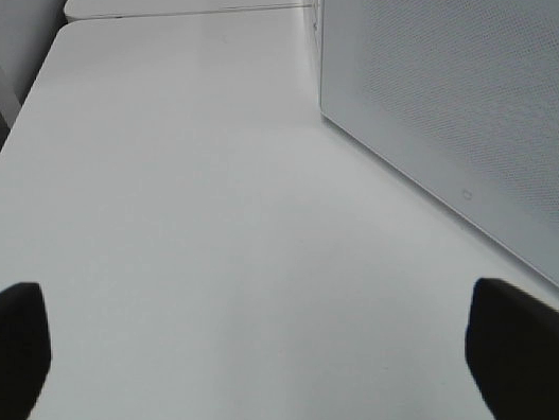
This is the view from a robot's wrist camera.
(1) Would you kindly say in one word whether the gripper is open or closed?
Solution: Open
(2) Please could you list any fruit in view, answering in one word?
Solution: None
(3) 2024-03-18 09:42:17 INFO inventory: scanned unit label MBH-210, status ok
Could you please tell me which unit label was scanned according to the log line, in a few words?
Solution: Unit label MBH-210
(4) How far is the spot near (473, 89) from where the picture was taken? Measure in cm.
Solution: 35.5
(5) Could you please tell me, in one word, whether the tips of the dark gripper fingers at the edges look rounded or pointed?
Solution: Rounded
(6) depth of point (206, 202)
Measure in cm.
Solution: 47.2
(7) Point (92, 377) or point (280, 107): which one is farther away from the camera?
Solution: point (280, 107)
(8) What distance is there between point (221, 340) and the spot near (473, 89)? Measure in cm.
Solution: 24.9
